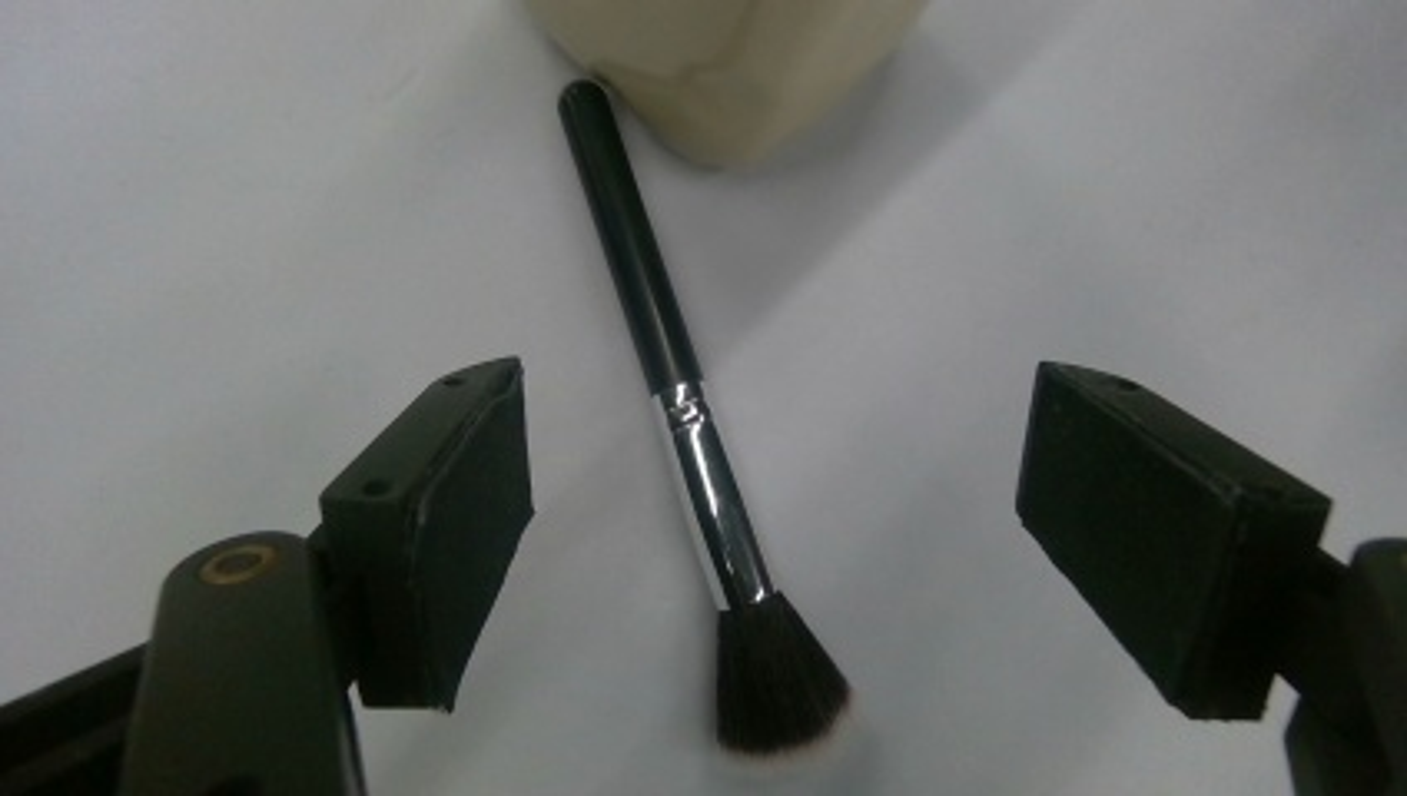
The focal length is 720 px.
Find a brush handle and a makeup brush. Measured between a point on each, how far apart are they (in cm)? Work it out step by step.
Brush handle: at (589, 117), depth ≈ 16.2 cm
Makeup brush: at (784, 688), depth ≈ 13.7 cm
Gap in the image plane ≈ 12.6 cm
Depth gap = 16.2 - 13.7 = 2.5 cm
Straight-line distance = √(gap in the image plane² + depth gap²) = √(12.6² + 2.5²) = 12.8 cm
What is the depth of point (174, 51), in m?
0.164
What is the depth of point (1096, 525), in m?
0.086
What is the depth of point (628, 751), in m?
0.148
